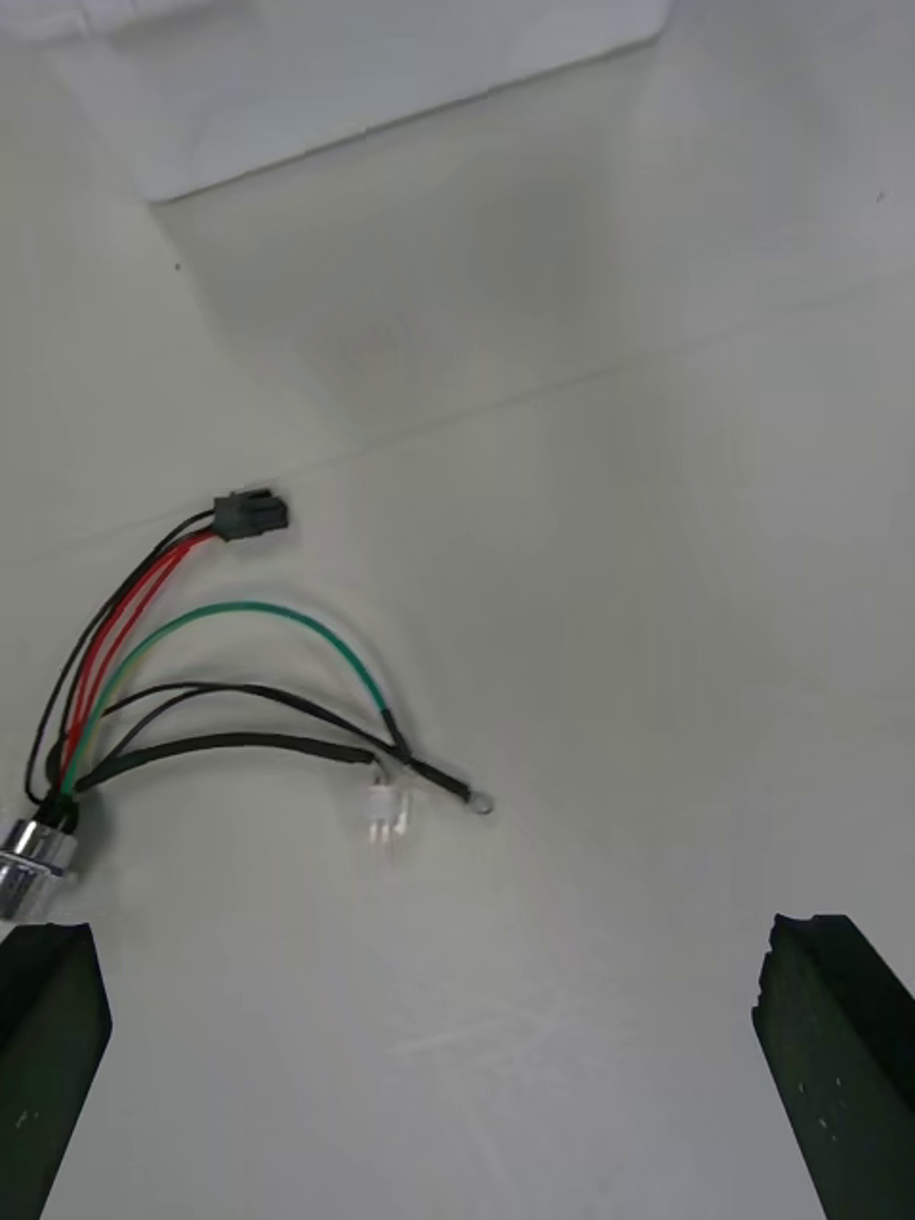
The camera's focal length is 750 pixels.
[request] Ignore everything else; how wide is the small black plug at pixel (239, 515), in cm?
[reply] approximately 1.6cm
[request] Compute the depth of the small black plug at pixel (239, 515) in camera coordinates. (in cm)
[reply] approximately 26.7cm
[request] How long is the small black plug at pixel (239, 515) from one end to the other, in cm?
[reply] approximately 2.6cm
